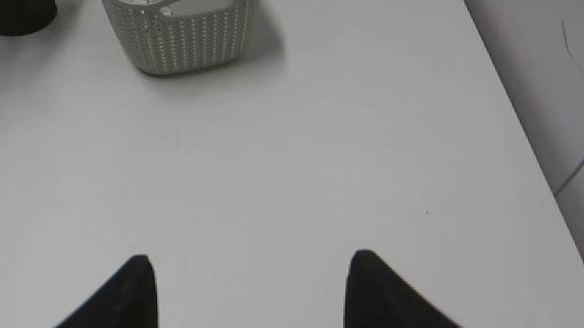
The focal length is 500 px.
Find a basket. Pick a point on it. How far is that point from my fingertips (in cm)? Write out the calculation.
Where the fingertips would meet: at (255, 291), depth ≈ 12.1 cm
Basket: at (194, 29), depth ≈ 44.9 cm
Forward = object depth - fingertip depth = 44.9 - 12.1 = 32.8 cm
Right of the fingertips ≈ -5.7 cm
Down from the fingertips ≈ -16.6 cm
Total distance = √(forward² + right² + down²) = √(32.8² + (-5.7)² + (-16.6)²) = 37.2 cm
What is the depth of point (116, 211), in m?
0.399
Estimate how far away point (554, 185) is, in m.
0.445
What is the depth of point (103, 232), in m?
0.386
